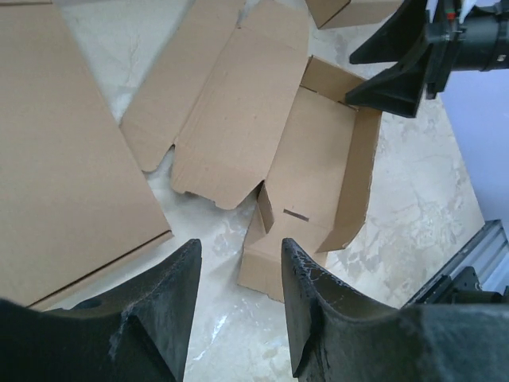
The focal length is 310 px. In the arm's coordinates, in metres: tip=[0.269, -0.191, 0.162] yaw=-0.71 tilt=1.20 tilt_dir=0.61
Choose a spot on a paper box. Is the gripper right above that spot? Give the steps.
Paper box: pixel (313, 198)
Where the gripper would land: (154, 263)
Gap right in the image ~ 0.185 m
Gap up in the image ~ 0.087 m
Image right, in the arm's axes = (cos(yaw), sin(yaw)) = (cos(-0.71), sin(-0.71)) = (0.758, -0.652)
Image up, in the arm's axes = (-sin(yaw), cos(yaw)) = (0.652, 0.758)
Move = gap right * image right + gap up * image up = 0.185 * (0.758, -0.652) + 0.087 * (0.652, 0.758) = (0.197, -0.055) m
New position = tip + move = (0.269, -0.191) + (0.197, -0.055) = (0.466, -0.246) m
Distance to move = sqrt(0.197**2 + (-0.055)**2) = 0.205 m
Lined up (within 0.02 m)? 0.205 >= 0.02, so no
